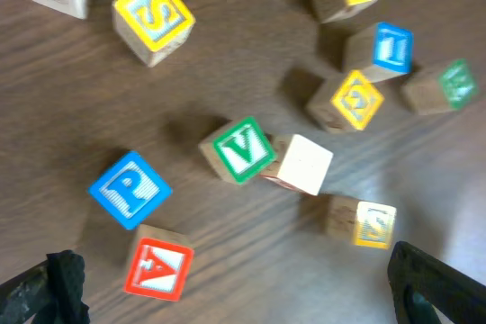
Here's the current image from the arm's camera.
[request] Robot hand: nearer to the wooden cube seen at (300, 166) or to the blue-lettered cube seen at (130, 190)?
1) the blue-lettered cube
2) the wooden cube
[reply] 1
